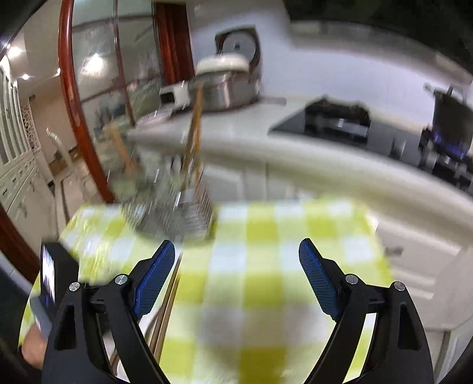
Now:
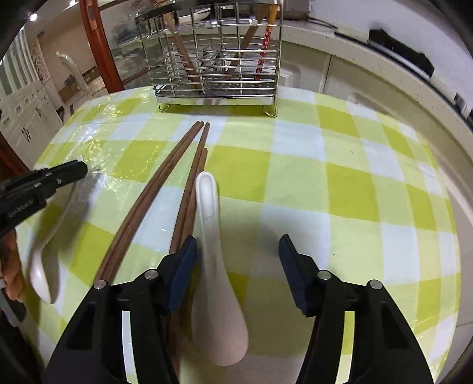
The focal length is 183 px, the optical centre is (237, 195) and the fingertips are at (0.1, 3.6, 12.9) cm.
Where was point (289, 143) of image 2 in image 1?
[220, 263]
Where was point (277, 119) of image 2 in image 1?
[214, 242]
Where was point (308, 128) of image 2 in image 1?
[236, 246]
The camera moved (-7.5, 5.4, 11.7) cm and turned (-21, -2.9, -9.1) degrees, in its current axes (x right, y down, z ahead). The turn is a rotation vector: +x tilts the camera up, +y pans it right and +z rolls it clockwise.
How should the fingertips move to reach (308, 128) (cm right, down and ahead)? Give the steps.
In image 1: (236, 246)
Lens distortion: too large to triangulate
Depth ~ 19.1 cm
Right of the camera ~ 8.2 cm
Down from the camera ~ -7.7 cm
From the fingertips = (right, down, depth) - fingertips = (8.2, -7.7, 19.1) - (0.1, 3.6, 12.9) = (8.1, -11.3, 6.2) cm
If I closed now, would that point be between the fingertips? no
